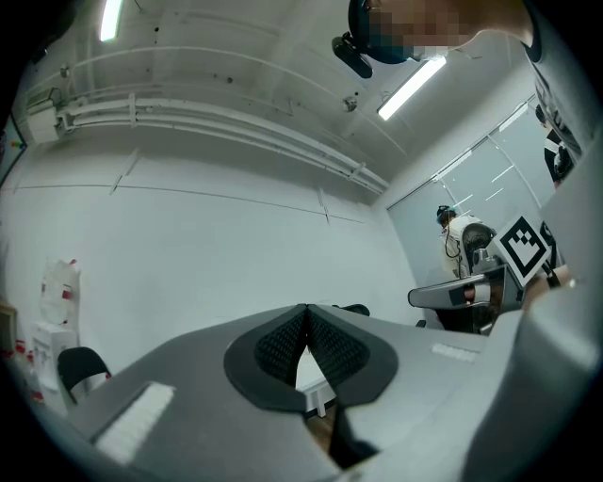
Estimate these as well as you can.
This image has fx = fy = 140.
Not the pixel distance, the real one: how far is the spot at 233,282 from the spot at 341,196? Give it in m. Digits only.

2.125

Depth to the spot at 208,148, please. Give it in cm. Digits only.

135.7

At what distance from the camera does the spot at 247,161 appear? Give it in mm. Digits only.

1590

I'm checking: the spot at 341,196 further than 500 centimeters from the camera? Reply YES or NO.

NO

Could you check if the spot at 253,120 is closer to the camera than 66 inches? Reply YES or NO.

YES

